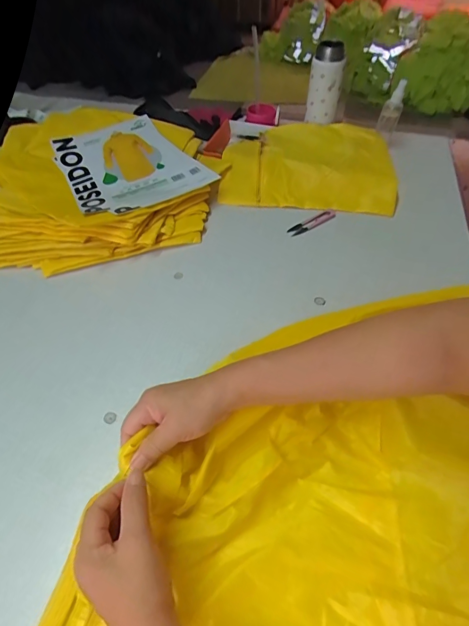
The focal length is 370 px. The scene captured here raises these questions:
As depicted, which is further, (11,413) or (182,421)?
(11,413)

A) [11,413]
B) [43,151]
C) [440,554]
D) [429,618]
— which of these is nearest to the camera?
[429,618]

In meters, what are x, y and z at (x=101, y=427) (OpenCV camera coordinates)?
(-0.156, 0.133, 0.438)

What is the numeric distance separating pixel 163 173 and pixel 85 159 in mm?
177

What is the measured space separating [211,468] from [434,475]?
22.5cm

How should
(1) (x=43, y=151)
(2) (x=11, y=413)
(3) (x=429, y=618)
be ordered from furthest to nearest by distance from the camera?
(1) (x=43, y=151) → (2) (x=11, y=413) → (3) (x=429, y=618)

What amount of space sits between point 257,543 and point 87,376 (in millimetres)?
282

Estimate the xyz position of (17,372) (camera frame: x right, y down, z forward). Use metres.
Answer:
(-0.278, 0.076, 0.480)

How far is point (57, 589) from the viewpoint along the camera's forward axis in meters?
0.338

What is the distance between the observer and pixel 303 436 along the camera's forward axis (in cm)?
39.7

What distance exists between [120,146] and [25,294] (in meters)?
0.374

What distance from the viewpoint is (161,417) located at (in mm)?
340

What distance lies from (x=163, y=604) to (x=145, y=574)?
0.074 feet

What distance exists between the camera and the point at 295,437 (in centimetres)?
39.4

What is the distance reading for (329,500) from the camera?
1.244 feet

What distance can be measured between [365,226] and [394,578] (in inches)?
21.76

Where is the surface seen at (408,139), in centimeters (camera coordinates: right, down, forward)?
(38.7, -38.5, 83.2)

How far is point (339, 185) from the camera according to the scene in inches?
27.14

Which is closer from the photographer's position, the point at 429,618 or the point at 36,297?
the point at 429,618

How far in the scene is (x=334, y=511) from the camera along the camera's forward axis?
0.373m

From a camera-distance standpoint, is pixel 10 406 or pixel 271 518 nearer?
pixel 271 518

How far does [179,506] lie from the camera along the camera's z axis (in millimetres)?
351

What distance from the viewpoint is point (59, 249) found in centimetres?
60.3
